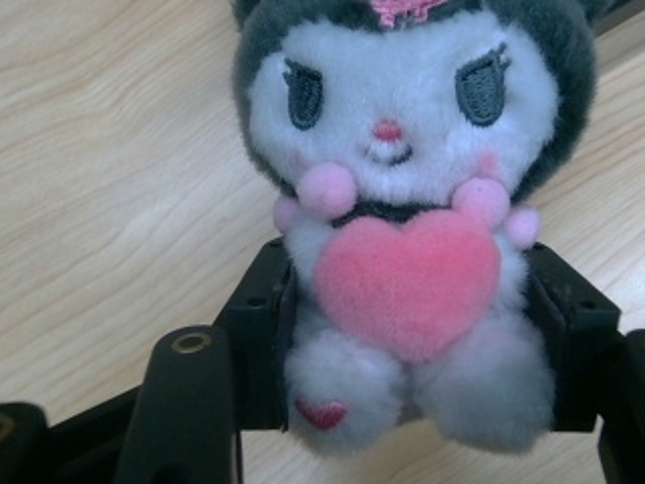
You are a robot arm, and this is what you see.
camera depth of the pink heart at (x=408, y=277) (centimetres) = 6.0
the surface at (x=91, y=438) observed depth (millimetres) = 64
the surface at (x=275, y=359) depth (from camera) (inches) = 2.8
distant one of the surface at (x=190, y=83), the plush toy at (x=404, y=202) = surface at (x=190, y=83)
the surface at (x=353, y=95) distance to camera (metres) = 0.064
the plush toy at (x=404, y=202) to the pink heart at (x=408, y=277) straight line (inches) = 0.5
